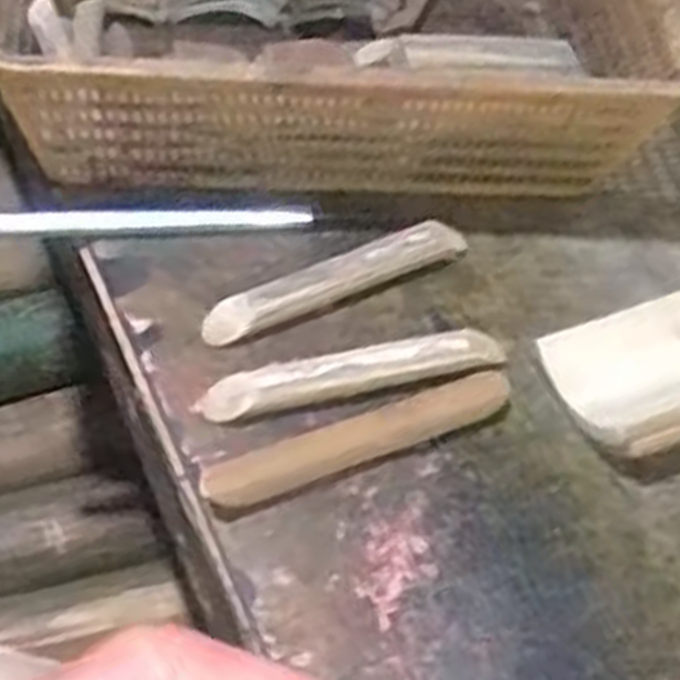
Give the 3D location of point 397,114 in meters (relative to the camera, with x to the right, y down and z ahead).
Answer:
(0.029, -0.114, 0.594)

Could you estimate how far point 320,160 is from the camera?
63.3 cm

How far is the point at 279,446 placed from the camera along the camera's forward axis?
1.811 ft

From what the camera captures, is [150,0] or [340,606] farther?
[150,0]

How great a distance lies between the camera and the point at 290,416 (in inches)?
22.07

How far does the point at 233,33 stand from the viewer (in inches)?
27.90

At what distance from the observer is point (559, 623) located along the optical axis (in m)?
0.520

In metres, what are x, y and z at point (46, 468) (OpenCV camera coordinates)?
(-0.267, 0.116, 1.080)

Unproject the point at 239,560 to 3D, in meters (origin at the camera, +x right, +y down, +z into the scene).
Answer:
(-0.044, 0.096, 0.520)

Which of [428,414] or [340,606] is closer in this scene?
[340,606]

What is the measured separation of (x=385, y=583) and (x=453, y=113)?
236 mm

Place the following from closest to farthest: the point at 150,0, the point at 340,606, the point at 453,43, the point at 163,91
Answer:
the point at 340,606, the point at 163,91, the point at 453,43, the point at 150,0

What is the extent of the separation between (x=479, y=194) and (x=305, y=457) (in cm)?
20.6

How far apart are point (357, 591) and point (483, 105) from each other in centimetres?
24.6

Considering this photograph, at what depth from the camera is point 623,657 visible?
0.516 meters

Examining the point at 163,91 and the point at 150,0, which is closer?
the point at 163,91

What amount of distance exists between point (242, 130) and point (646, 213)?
24.2 centimetres

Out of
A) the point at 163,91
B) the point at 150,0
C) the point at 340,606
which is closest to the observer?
the point at 340,606

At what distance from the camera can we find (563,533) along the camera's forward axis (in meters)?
0.549

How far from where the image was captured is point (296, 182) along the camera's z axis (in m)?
0.649

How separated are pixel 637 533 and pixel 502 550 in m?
0.067

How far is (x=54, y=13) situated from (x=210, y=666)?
47.9cm

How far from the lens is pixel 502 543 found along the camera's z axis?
541 mm
